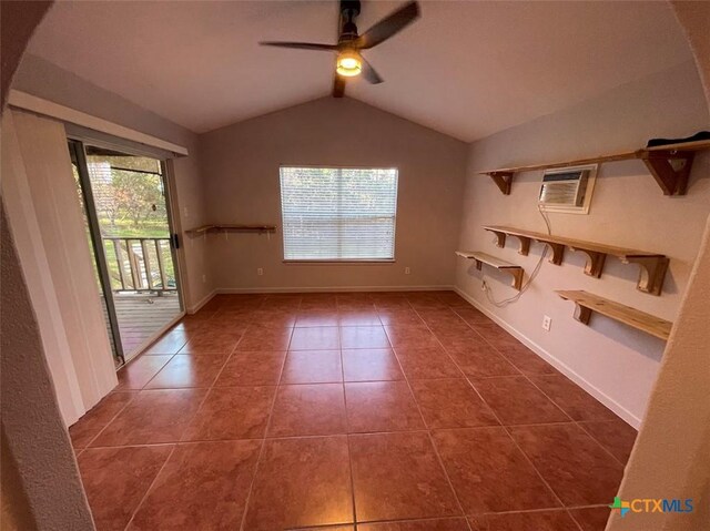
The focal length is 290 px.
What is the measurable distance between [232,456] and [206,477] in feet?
0.50

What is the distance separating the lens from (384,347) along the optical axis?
114 inches

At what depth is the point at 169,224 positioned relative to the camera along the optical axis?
3.39 meters

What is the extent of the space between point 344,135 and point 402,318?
2.61 m

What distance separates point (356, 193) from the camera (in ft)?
14.1

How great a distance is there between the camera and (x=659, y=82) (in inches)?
67.5

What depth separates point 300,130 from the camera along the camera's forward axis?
4004 millimetres

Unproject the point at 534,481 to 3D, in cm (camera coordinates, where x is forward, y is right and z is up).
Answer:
(154, 95, -114)

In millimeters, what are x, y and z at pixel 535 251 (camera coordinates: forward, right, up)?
(2832, 1753, 140)

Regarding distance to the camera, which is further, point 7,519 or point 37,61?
point 37,61

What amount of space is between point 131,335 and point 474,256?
397 centimetres

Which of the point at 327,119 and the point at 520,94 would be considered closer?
the point at 520,94

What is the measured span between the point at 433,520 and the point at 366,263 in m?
3.40

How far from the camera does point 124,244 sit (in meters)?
3.91

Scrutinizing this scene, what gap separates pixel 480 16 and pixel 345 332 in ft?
9.20

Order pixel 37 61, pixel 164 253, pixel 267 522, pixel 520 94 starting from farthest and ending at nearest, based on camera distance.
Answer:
pixel 164 253 → pixel 520 94 → pixel 37 61 → pixel 267 522

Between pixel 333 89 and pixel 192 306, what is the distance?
328 centimetres

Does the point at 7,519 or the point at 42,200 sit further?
the point at 42,200

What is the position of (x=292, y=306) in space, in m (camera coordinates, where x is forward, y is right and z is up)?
(3.98, -0.86, -0.56)

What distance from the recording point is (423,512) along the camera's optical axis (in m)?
1.38

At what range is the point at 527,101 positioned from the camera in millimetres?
2555

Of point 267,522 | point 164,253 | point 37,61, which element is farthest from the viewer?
point 164,253

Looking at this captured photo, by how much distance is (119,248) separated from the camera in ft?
12.6
